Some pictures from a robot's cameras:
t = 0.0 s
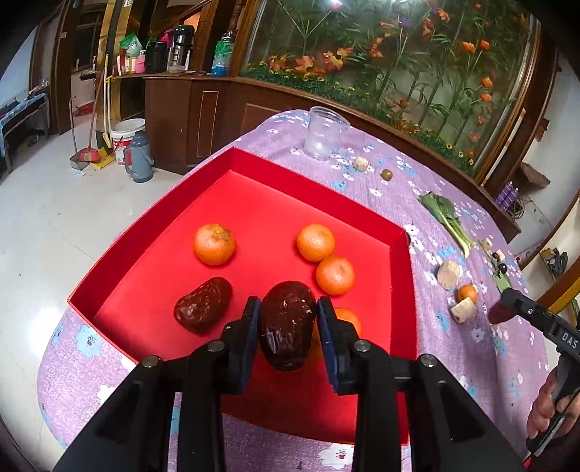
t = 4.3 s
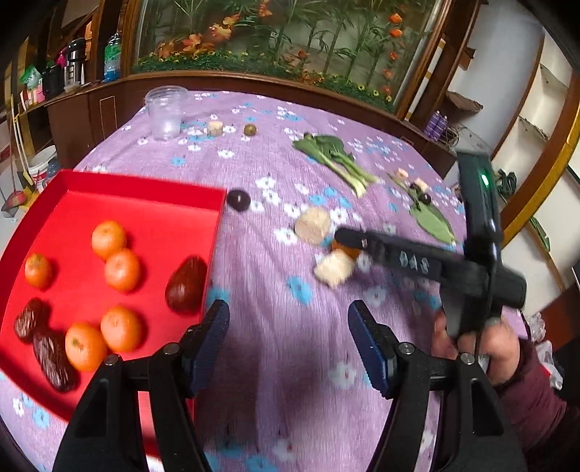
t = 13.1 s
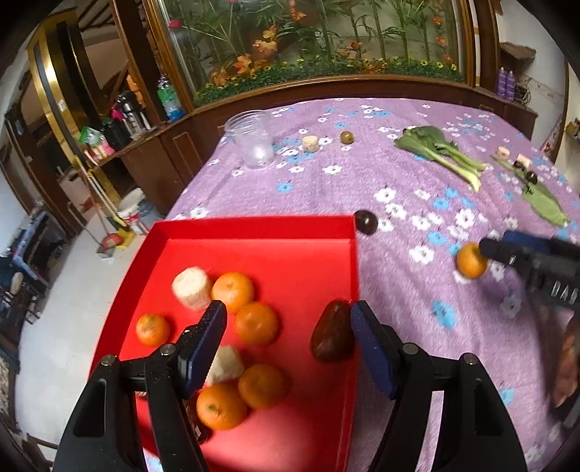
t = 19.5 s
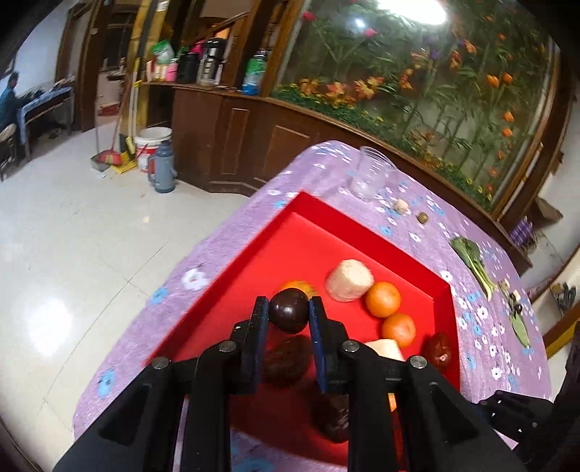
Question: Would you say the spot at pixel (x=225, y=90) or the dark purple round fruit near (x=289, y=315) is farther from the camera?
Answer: spot at pixel (x=225, y=90)

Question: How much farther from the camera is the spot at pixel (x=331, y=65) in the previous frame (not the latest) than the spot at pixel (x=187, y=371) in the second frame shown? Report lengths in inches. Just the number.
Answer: 34.2

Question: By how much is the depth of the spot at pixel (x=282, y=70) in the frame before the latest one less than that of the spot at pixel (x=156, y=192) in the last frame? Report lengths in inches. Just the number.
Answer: 15.0

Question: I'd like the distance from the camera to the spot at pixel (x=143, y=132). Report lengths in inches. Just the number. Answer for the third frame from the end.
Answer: 12.2

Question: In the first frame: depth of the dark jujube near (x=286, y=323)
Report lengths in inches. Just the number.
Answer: 3.9

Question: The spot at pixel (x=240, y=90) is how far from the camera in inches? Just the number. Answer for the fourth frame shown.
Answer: 45.4

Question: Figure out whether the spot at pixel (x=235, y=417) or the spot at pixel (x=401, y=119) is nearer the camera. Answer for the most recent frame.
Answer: spot at pixel (x=235, y=417)

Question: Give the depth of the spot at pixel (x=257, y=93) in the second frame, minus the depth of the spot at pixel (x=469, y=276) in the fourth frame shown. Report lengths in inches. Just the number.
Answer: 28.3

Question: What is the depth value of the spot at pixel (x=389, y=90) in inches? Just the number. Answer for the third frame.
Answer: 36.7

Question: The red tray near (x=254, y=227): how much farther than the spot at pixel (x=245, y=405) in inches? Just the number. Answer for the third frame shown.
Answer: 4.1

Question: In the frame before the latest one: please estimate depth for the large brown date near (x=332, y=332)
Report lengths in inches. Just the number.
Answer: 5.4

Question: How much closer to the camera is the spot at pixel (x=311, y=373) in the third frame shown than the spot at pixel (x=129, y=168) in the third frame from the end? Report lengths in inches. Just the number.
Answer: 4.0

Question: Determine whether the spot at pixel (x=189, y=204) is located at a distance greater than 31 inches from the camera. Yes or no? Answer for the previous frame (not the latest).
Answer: no

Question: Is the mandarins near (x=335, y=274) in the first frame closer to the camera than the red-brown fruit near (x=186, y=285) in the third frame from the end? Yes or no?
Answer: no

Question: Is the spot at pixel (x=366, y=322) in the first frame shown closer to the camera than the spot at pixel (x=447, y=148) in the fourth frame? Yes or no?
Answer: yes

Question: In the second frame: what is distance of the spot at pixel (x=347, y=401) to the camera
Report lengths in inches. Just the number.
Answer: 5.6

